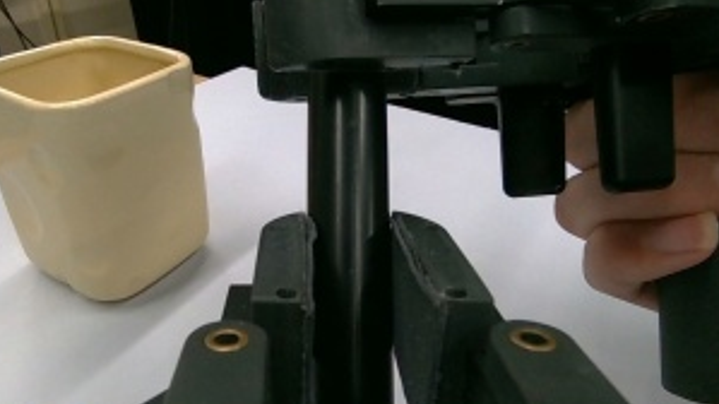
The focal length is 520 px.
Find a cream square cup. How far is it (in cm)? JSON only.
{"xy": [80, 102], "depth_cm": 20.1}
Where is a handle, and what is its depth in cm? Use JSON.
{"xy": [717, 330], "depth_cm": 12.4}
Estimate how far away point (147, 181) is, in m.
0.240
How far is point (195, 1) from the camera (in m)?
1.201
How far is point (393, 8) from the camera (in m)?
0.079
